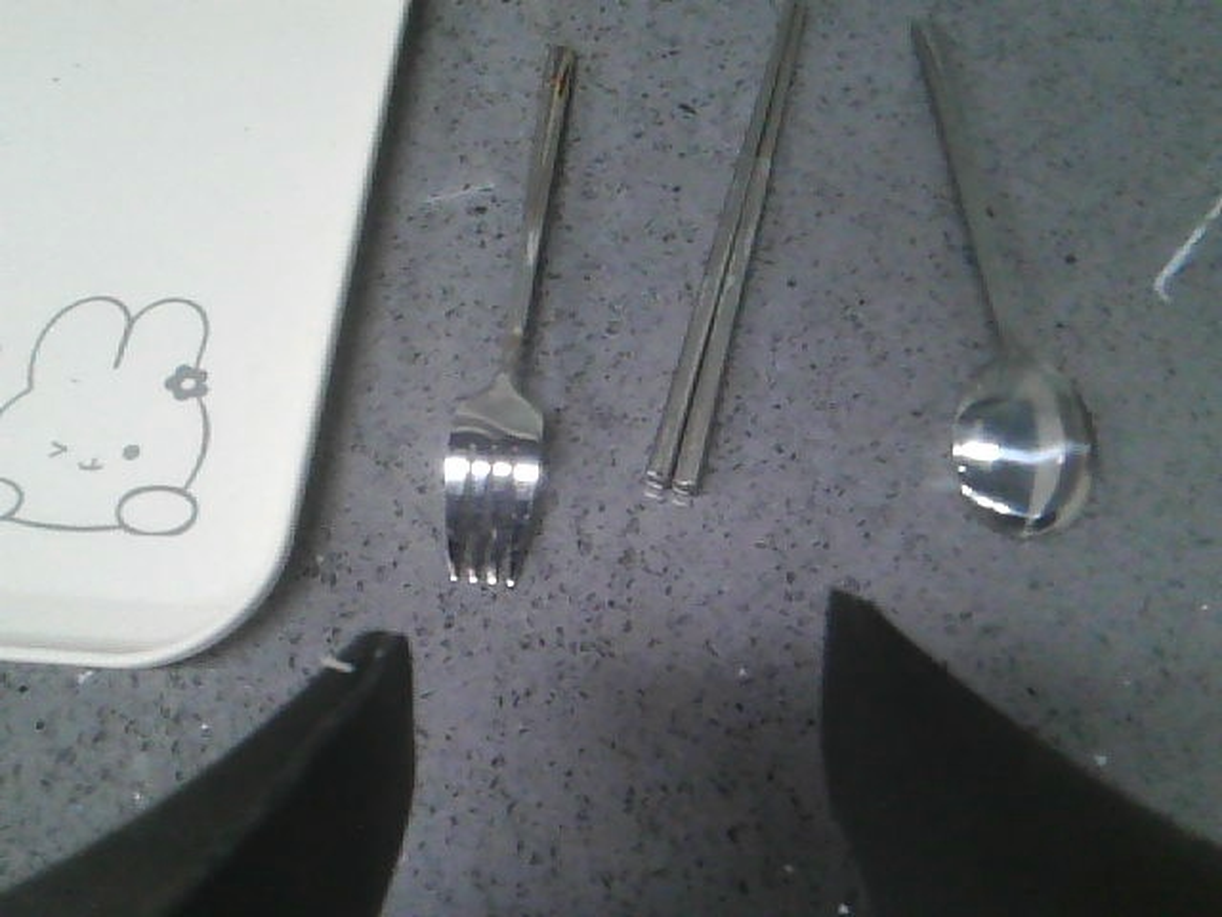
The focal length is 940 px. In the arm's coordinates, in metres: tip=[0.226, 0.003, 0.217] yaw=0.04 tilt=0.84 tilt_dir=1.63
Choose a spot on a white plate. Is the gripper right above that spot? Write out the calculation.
White plate: at (188, 144)
Where the gripper would land: (642, 802)
Error right in the picture ≈ -0.135 m
Error up in the picture ≈ 0.196 m
Picture right, in the arm's axes = (cos(yaw), sin(yaw)) = (cos(0.04), sin(0.04)) = (0.999, 0.040)
Picture up, in the arm's axes = (-sin(yaw), cos(yaw)) = (-0.040, 0.999)
Move = error right * picture right + error up * picture up = -0.135 * (0.999, 0.040) + 0.196 * (-0.040, 0.999) = (-0.143, 0.190) m
New position = tip + move = (0.226, 0.003) + (-0.143, 0.190) = (0.083, 0.193) m
Distance to move = sqrt((-0.143)^2 + 0.190^2) = 0.238 m
Lined up (within 0.02 m)? 0.238 >= 0.02, so no
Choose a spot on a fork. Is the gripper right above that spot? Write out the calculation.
Fork: at (493, 453)
Where the gripper would land: (642, 802)
Error right in the picture ≈ -0.036 m
Error up in the picture ≈ 0.084 m
Picture right, in the arm's axes = (cos(yaw), sin(yaw)) = (cos(0.04), sin(0.04)) = (0.999, 0.040)
Picture up, in the arm's axes = (-sin(yaw), cos(yaw)) = (-0.040, 0.999)
Move = error right * picture right + error up * picture up = -0.036 * (0.999, 0.040) + 0.084 * (-0.040, 0.999) = (-0.039, 0.082) m
New position = tip + move = (0.226, 0.003) + (-0.039, 0.082) = (0.187, 0.085) m
Distance to move = sqrt((-0.039)^2 + 0.082^2) = 0.091 m
Lined up (within 0.02 m)? 0.091 >= 0.02, so no
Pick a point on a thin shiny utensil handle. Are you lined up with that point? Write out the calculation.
Thin shiny utensil handle: at (558, 75)
Where the gripper would land: (642, 802)
Error right in the picture ≈ -0.020 m
Error up in the picture ≈ 0.224 m
Picture right, in the arm's axes = (cos(yaw), sin(yaw)) = (cos(0.04), sin(0.04)) = (0.999, 0.040)
Picture up, in the arm's axes = (-sin(yaw), cos(yaw)) = (-0.040, 0.999)
Move = error right * picture right + error up * picture up = -0.020 * (0.999, 0.040) + 0.224 * (-0.040, 0.999) = (-0.029, 0.223) m
New position = tip + move = (0.226, 0.003) + (-0.029, 0.223) = (0.197, 0.226) m
Distance to move = sqrt((-0.029)^2 + 0.223^2) = 0.225 m
Lined up (within 0.02 m)? 0.225 >= 0.02, so no
